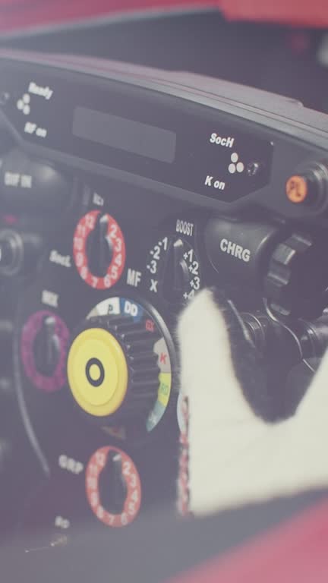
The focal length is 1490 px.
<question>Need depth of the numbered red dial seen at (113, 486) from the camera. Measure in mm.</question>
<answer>527mm</answer>
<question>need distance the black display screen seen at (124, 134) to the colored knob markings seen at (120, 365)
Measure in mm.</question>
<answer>77mm</answer>
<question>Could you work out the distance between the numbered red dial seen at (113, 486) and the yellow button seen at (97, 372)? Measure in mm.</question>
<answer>50mm</answer>
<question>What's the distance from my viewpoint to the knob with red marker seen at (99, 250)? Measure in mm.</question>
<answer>515mm</answer>
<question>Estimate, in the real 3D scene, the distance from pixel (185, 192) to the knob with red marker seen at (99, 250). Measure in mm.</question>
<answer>50mm</answer>
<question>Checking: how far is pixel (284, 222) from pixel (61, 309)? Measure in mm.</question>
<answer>111mm</answer>
